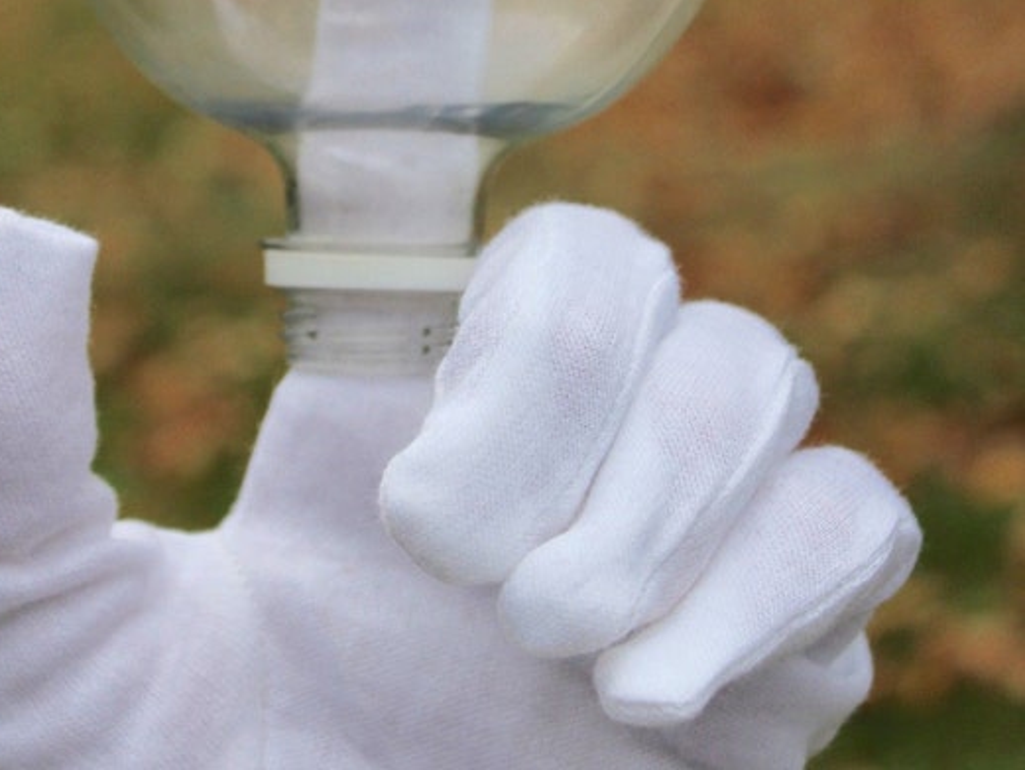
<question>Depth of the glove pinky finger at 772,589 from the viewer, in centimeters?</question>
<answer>Around 44.2 centimeters.</answer>
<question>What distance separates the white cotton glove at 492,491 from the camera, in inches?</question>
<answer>Around 17.0 inches.</answer>
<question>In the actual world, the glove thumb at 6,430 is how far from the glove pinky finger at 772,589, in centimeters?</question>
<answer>Around 10.1 centimeters.</answer>
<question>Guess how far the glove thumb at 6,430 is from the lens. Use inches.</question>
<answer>Around 17.7 inches.</answer>
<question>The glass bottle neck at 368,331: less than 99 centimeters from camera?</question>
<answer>Yes.</answer>
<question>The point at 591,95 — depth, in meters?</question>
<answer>Around 0.503 meters.</answer>
